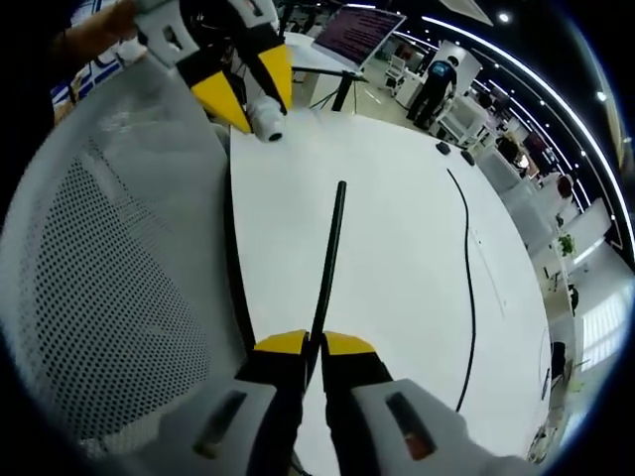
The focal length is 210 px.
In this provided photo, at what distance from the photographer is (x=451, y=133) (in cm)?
205.8

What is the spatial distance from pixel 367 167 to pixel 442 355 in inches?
15.93

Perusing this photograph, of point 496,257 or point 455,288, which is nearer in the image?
point 455,288

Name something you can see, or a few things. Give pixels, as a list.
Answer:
- bare-ended cable (332, 239)

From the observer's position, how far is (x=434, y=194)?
47.8cm

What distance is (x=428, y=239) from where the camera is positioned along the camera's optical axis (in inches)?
15.00

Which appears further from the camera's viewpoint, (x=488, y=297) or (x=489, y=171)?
(x=489, y=171)

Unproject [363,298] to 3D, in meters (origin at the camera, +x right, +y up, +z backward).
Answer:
(0.063, -0.081, -0.277)

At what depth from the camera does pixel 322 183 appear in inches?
14.39

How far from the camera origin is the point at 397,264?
0.33 meters

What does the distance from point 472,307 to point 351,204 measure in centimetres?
33.3

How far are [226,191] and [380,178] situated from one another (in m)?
0.31

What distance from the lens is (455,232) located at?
0.43 metres

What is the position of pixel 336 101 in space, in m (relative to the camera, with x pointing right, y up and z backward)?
(0.072, 0.522, -0.660)

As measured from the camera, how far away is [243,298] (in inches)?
9.43

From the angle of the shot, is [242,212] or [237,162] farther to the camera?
[237,162]

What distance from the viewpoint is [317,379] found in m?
0.21

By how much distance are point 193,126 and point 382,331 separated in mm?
374
